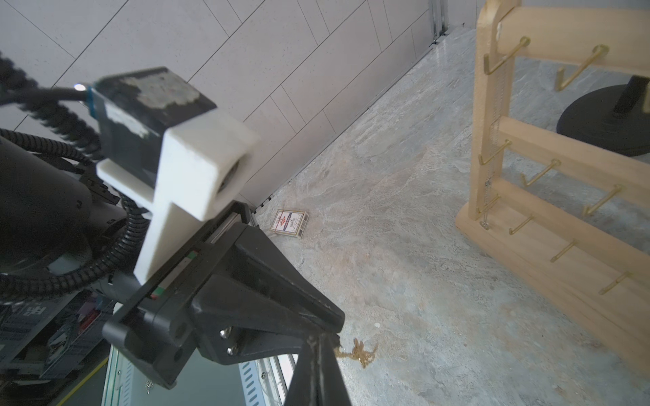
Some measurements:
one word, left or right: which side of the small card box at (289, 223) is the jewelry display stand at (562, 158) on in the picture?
right

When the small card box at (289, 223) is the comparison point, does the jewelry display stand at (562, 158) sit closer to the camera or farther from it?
closer

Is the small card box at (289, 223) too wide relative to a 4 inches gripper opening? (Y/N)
N

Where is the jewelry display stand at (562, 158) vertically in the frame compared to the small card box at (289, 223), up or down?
up

